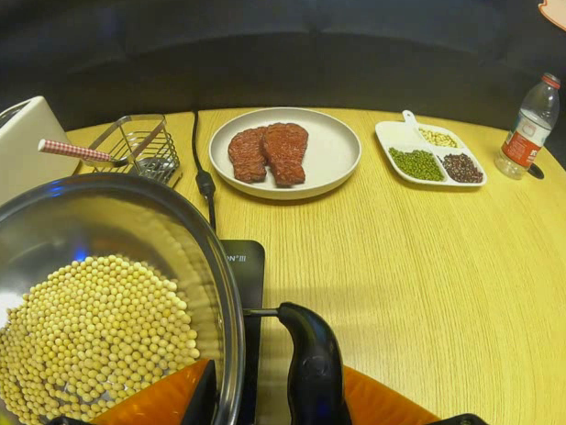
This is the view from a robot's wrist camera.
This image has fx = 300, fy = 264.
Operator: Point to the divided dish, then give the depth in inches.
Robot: (431,162), 15.4 inches
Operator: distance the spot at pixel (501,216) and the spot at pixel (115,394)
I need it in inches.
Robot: About 19.1 inches
